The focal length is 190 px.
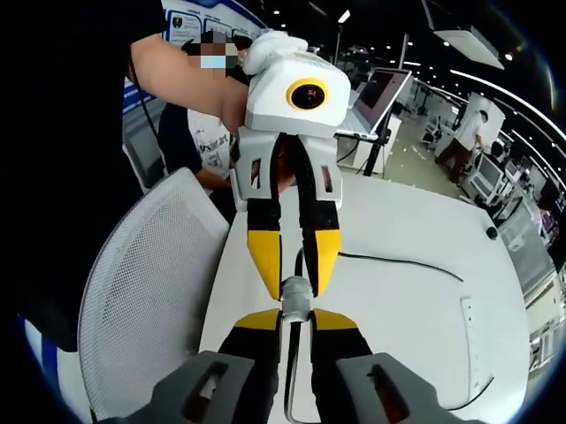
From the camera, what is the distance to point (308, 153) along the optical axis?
0.149 meters

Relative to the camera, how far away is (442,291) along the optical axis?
0.314 m

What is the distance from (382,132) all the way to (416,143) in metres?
4.181

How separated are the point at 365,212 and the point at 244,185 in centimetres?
41.3

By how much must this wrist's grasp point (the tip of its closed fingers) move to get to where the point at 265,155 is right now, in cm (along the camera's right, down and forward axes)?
(-2.3, -11.1, 1.2)

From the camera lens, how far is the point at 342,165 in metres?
2.014

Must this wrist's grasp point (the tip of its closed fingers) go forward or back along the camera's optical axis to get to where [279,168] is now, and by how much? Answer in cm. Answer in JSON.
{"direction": "forward", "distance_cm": 4.7}

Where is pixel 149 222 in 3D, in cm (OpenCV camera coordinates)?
(-21.8, 0.4, 23.3)

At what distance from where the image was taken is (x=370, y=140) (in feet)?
1.614

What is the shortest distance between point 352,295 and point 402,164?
2.912 m

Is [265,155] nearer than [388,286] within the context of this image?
Yes

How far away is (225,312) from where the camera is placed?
27.3 cm

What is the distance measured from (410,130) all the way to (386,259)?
205.03 inches

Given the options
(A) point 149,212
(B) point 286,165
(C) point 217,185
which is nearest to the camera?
(B) point 286,165

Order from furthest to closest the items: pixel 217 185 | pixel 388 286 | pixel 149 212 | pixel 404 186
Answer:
pixel 217 185 > pixel 404 186 > pixel 388 286 > pixel 149 212

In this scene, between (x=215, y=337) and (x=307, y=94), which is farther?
(x=215, y=337)

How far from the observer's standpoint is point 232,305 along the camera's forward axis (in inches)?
11.14

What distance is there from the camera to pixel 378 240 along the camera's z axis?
1.338 ft

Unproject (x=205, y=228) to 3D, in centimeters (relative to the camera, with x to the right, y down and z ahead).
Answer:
(-16.5, 1.7, 34.2)

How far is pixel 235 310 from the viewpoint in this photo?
278mm

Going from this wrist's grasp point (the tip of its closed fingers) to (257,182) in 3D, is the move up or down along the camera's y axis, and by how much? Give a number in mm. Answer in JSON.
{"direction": "up", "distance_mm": 89}

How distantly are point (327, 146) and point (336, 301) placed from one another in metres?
0.264

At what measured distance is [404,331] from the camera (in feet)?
0.852

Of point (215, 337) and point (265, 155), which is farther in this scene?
point (215, 337)

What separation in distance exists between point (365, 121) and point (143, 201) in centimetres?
62.4

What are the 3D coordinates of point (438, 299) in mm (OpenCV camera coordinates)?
(342, 185, 301)

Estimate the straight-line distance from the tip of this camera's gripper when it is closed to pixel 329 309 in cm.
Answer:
20.3
